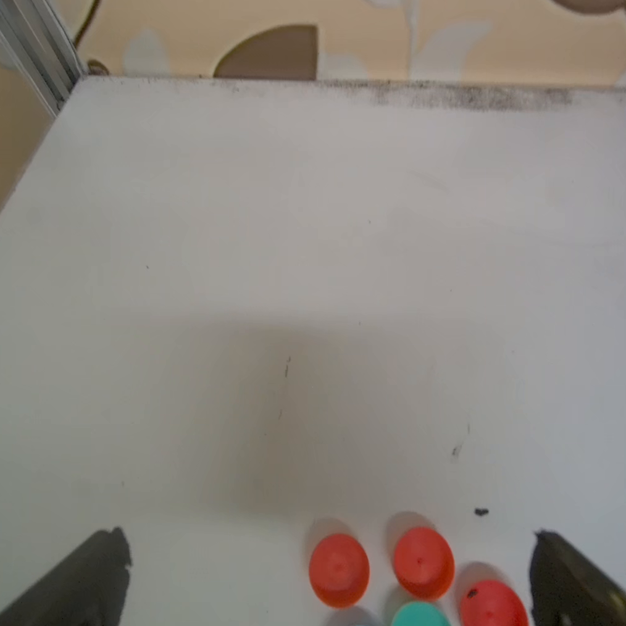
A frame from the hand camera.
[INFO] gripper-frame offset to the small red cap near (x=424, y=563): Right by 0.044 m, then down by 0.086 m, then forward by 0.055 m
